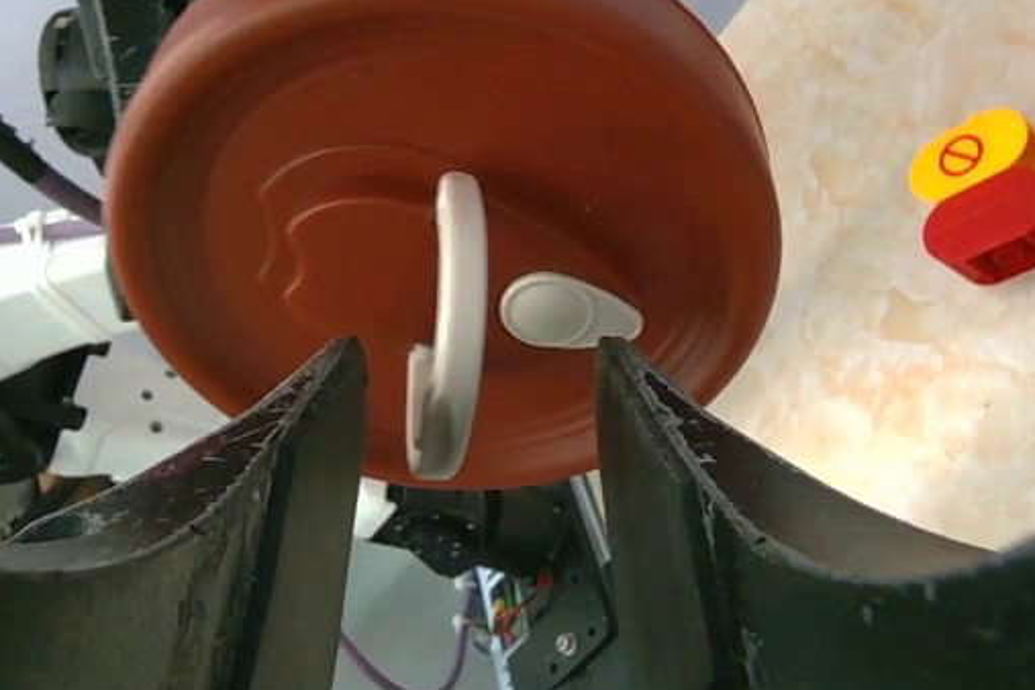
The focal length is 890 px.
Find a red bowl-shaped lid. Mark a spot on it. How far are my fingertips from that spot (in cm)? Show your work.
Where the fingertips would meet: pixel (481, 352), depth: about 14.9 cm
Red bowl-shaped lid: pixel (423, 45), depth: about 13.2 cm
Forward = object depth - fingertip depth = 13.2 - 14.9 = -1.7 cm
Right of the fingertips: about -0.8 cm
Down from the fingertips: about -4.8 cm
Distance = sqrt(forward^2 + right^2 + down^2) = sqrt((-1.7)^2 + (-0.8)^2 + (-4.8)^2) = 5.2 cm
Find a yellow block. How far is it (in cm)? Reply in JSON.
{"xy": [993, 143], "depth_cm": 43.4}
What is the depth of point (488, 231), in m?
0.146
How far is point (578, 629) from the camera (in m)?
0.565
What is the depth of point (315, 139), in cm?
14.2
